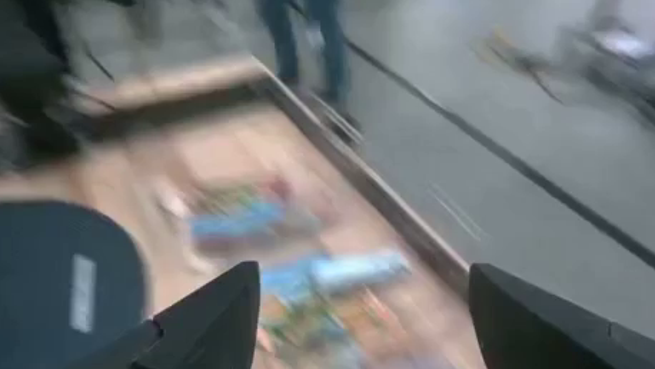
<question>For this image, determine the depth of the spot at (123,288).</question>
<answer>approx. 0.5 m</answer>
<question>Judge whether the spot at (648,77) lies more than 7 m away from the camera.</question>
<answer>no</answer>
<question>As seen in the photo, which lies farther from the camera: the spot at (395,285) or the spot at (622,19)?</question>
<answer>the spot at (622,19)</answer>
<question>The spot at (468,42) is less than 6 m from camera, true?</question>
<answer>yes</answer>
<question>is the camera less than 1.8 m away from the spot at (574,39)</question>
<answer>no</answer>
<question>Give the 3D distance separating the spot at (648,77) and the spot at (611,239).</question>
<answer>approx. 1.7 m</answer>
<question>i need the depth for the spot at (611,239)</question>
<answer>approx. 1.9 m</answer>
